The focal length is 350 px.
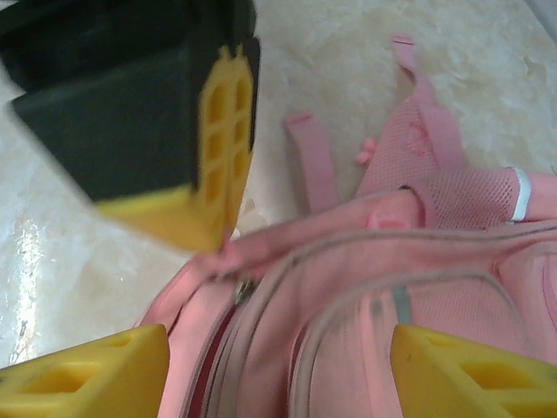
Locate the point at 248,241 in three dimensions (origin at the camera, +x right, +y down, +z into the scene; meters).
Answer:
(-0.015, 0.016, 0.174)

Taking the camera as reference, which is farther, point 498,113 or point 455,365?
point 498,113

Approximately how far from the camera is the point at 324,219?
19.3cm

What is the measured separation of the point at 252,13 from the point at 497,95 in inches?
14.65

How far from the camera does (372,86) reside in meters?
0.351

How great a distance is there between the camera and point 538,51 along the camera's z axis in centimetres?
42.5

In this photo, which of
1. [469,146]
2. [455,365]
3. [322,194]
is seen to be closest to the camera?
[455,365]

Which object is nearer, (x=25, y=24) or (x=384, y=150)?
(x=25, y=24)

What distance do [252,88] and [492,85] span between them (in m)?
0.373

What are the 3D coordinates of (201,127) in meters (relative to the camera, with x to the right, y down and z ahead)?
(-0.020, -0.021, 0.090)

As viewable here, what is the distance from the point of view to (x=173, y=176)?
0.089 metres

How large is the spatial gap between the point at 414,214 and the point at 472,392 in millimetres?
162

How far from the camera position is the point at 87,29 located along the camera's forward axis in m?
0.083

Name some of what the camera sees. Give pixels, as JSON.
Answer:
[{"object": "student bag", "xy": [367, 289]}]

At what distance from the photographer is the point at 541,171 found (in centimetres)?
34.1

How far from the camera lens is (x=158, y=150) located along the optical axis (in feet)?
0.283

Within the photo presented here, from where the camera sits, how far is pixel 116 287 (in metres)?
0.230
